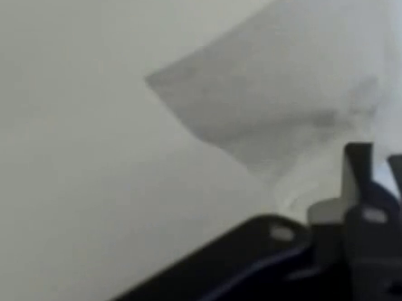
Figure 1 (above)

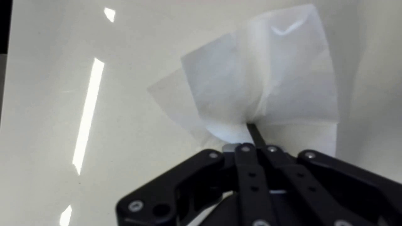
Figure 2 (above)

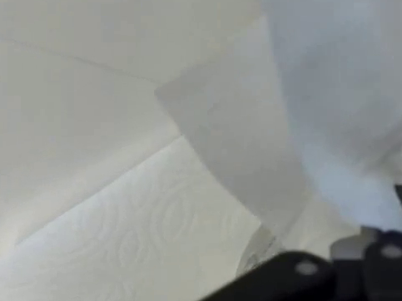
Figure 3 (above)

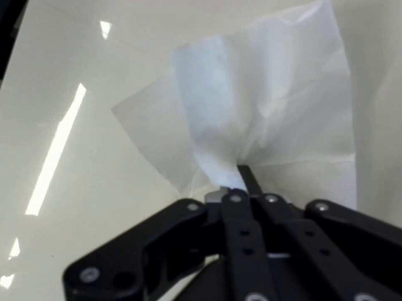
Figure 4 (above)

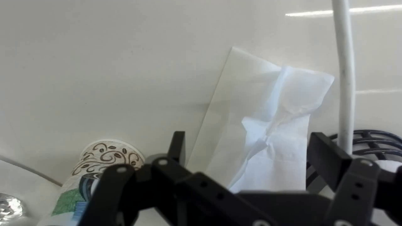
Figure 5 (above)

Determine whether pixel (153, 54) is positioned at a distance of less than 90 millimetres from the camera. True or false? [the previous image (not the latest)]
false
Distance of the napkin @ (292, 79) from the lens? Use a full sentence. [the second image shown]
By my estimate, the napkin @ (292, 79) is 158 millimetres from the camera.
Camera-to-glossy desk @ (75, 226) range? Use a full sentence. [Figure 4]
The glossy desk @ (75, 226) appears at a camera distance of 206 millimetres.
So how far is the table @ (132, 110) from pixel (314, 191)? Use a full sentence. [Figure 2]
The 3D distance between the table @ (132, 110) and pixel (314, 191) comes to 139 millimetres.
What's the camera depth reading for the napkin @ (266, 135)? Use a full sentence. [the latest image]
The camera sees the napkin @ (266, 135) at a depth of 264 millimetres.
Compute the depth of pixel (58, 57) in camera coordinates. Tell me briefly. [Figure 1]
The camera's distance to pixel (58, 57) comes out to 282 millimetres.
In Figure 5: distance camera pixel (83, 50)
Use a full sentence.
From where the picture was taken, pixel (83, 50) is about 248 millimetres away.
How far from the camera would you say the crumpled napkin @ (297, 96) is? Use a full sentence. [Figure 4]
The distance from the camera to the crumpled napkin @ (297, 96) is 164 millimetres.
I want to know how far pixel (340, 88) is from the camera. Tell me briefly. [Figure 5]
The camera is separated from pixel (340, 88) by 264 millimetres.
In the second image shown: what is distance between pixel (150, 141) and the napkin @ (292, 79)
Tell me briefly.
distance from pixel (150, 141) to the napkin @ (292, 79) is roughly 117 millimetres
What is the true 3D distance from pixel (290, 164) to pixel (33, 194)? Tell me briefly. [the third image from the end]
Between pixel (290, 164) and pixel (33, 194), the distance is 180 millimetres.
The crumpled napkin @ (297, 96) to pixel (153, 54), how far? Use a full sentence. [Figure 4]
The 3D distance between the crumpled napkin @ (297, 96) and pixel (153, 54) comes to 84 millimetres.
